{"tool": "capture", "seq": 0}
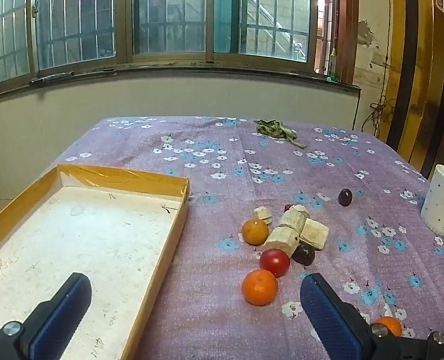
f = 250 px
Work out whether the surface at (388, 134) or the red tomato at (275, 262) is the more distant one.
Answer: surface at (388, 134)
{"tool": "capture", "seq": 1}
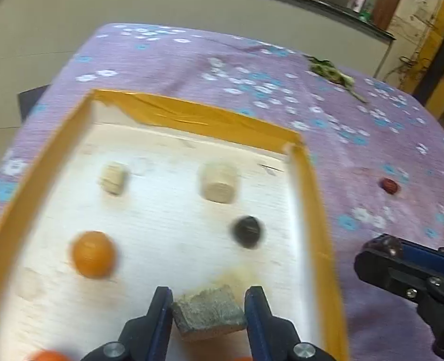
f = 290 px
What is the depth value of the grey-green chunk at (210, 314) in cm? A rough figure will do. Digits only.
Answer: 10
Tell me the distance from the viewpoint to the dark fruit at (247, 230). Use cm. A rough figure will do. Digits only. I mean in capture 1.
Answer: 22
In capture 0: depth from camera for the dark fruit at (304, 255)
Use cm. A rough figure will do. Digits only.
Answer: 27
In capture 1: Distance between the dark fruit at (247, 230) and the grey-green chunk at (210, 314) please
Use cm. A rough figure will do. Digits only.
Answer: 13
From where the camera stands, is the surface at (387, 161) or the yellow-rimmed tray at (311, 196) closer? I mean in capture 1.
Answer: yellow-rimmed tray at (311, 196)
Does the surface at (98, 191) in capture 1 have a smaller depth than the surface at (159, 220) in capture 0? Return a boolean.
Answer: true
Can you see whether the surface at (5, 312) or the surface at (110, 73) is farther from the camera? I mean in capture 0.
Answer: surface at (110, 73)
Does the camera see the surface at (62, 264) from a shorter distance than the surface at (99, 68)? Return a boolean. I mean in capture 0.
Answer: true
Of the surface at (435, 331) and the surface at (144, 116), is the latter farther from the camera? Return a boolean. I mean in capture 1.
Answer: true
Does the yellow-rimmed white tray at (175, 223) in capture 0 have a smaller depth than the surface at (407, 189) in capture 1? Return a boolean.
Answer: true
